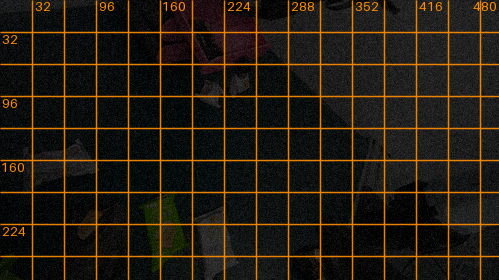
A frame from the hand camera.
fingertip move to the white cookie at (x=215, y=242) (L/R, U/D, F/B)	0.5 inches to the left, 7.5 inches down, 4.1 inches forward
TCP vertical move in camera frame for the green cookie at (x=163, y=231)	down
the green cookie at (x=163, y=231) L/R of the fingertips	left
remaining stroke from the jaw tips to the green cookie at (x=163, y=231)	4.0 inches
